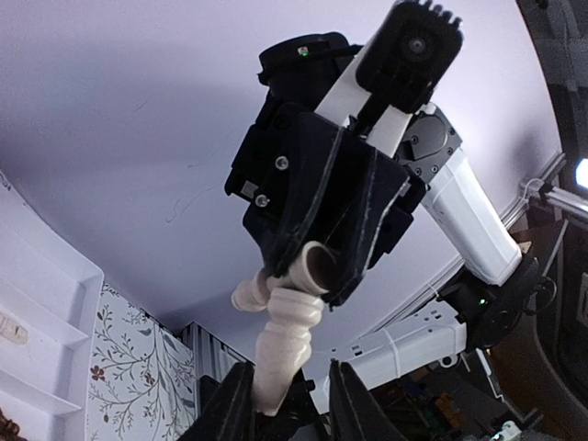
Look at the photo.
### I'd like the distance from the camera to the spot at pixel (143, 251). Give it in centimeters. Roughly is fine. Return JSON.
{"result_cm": 44}

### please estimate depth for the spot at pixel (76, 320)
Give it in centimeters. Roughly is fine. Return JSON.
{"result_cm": 27}

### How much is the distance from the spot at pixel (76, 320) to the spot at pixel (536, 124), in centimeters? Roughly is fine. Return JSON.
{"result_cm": 92}

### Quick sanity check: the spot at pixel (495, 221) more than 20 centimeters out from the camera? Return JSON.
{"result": true}

